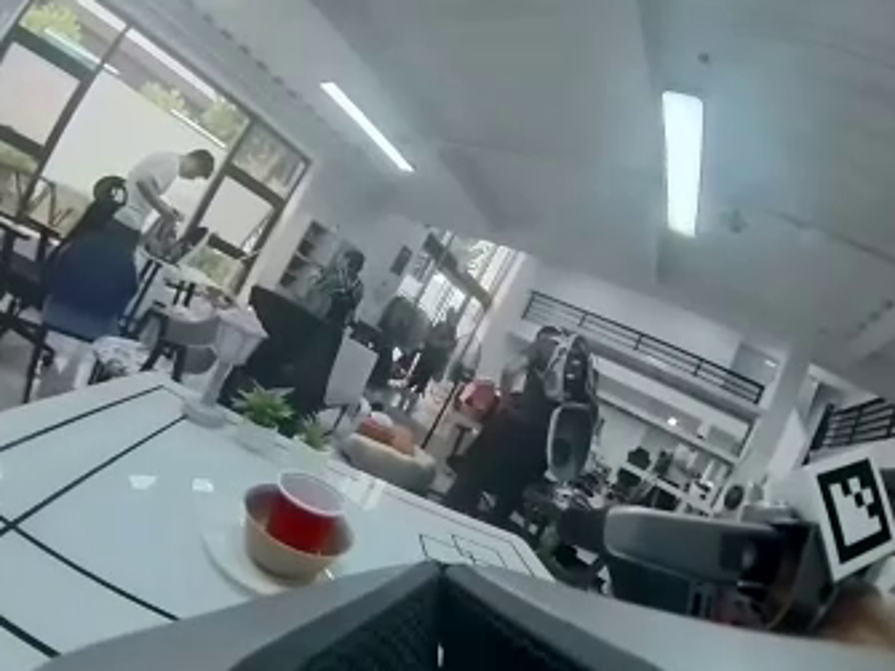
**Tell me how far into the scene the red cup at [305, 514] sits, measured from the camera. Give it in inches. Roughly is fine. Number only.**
14

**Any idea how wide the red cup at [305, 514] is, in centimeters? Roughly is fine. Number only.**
6

